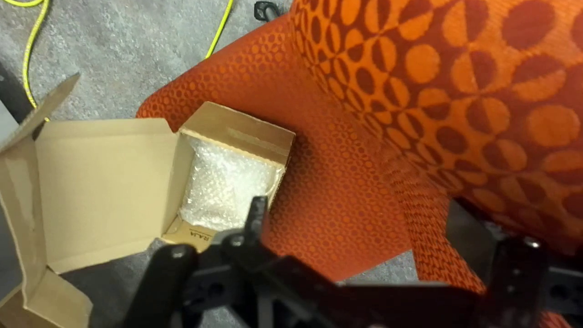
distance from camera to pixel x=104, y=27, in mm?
The range from the camera to pixel x=104, y=27 is 1020 mm.

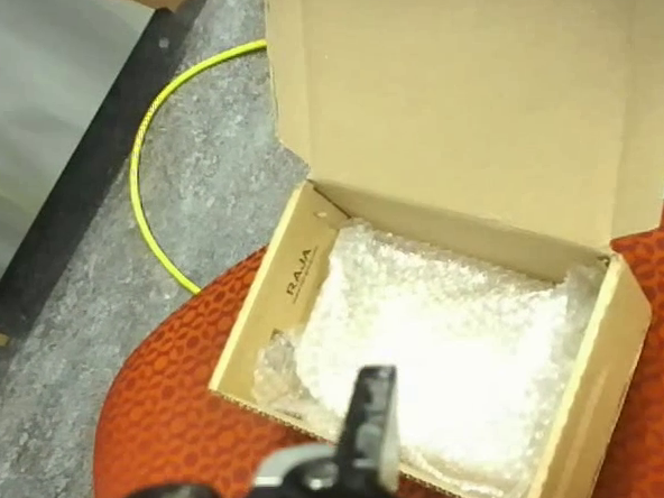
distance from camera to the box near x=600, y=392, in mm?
The range from the camera to the box near x=600, y=392 is 450 mm.

